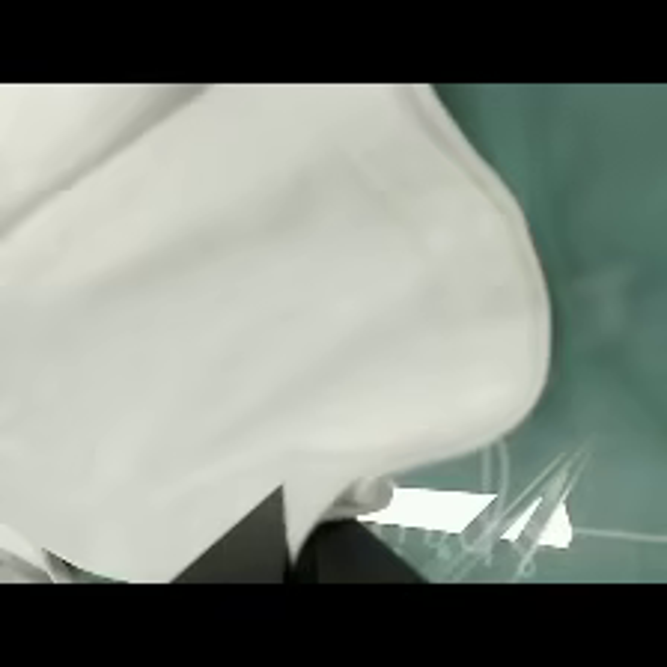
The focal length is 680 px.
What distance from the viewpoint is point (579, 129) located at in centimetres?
14.0

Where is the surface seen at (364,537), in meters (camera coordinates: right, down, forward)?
(0.017, 0.038, 0.154)

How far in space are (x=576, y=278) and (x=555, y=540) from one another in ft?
0.255

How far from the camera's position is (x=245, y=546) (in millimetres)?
147

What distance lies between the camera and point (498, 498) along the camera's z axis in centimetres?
19.9

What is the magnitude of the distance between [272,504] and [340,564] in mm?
39

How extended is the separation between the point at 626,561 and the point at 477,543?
45mm

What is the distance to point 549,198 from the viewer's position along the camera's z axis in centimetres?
15.1

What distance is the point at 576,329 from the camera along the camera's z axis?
0.527 ft

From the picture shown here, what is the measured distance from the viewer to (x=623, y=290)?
0.149m

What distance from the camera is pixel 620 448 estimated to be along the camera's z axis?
0.546 feet

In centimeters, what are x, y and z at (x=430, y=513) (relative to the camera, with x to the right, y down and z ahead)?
(4.5, 4.6, 22.1)

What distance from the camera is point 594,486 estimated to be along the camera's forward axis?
17.6cm

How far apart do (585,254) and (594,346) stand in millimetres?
23

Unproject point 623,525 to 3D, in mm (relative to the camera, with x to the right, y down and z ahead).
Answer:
(85, 40, 175)

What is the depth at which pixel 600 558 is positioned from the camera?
0.601ft

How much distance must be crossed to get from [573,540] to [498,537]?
24 mm
